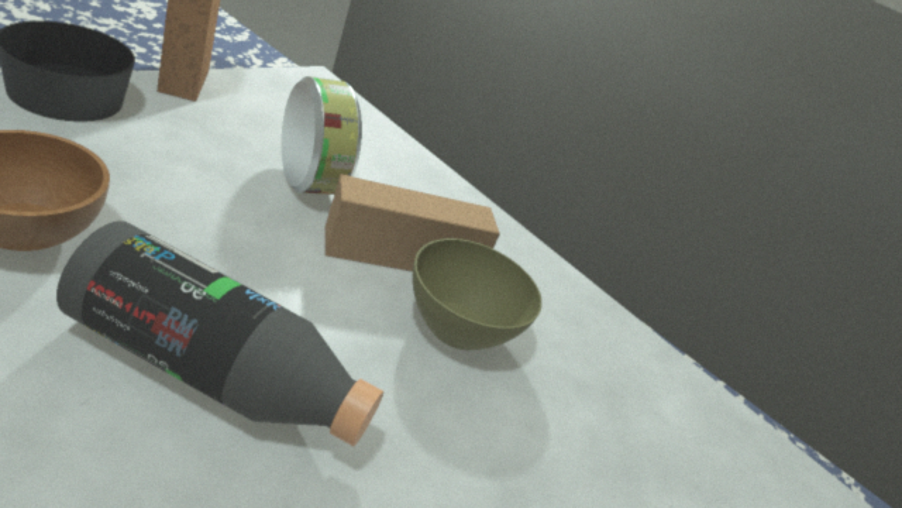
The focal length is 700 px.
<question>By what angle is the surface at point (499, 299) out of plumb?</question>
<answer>About 33°</answer>
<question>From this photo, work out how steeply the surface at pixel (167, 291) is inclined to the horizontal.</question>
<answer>About 30°</answer>
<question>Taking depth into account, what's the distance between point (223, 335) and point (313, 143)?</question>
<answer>About 20 cm</answer>
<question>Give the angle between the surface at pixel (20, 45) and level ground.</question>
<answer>About 81°</answer>
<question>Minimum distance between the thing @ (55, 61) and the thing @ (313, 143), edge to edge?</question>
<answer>About 11 cm</answer>
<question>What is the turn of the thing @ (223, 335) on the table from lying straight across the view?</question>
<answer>About 21°</answer>
